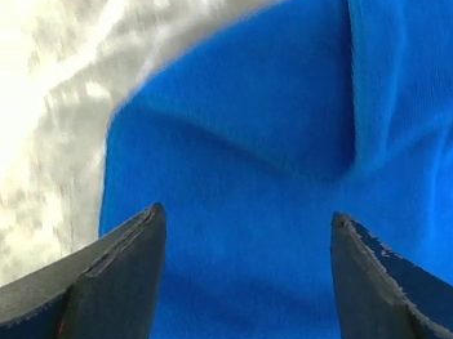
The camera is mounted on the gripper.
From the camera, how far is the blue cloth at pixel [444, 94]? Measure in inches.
Approximately 8.7 inches
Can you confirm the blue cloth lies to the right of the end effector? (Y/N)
Y
